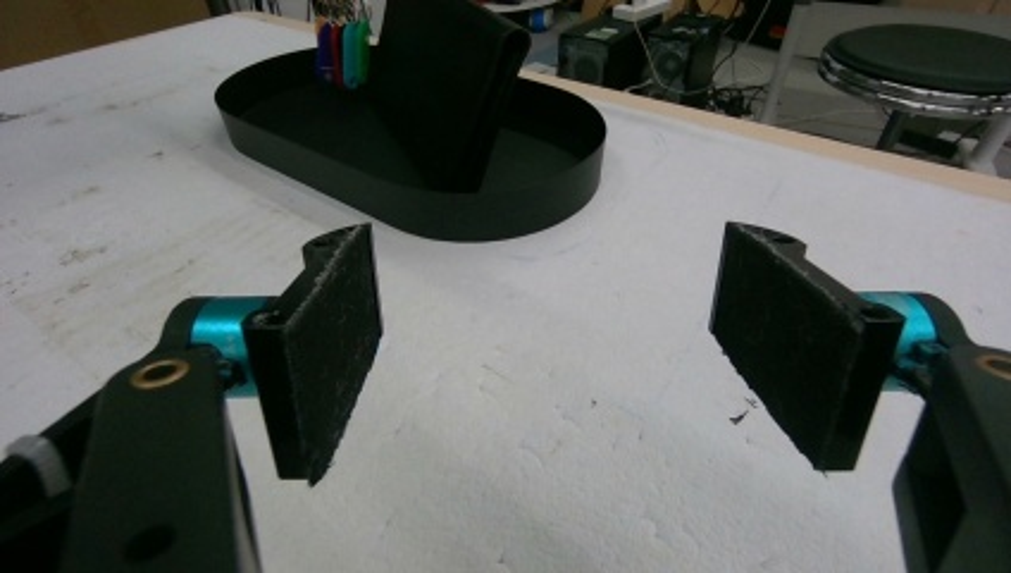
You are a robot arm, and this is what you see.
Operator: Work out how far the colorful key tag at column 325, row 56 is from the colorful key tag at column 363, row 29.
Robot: 36 mm.
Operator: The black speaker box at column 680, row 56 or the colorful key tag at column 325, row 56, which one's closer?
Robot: The colorful key tag.
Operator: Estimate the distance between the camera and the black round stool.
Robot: 779 mm.
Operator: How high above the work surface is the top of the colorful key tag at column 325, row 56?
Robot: 53 mm.
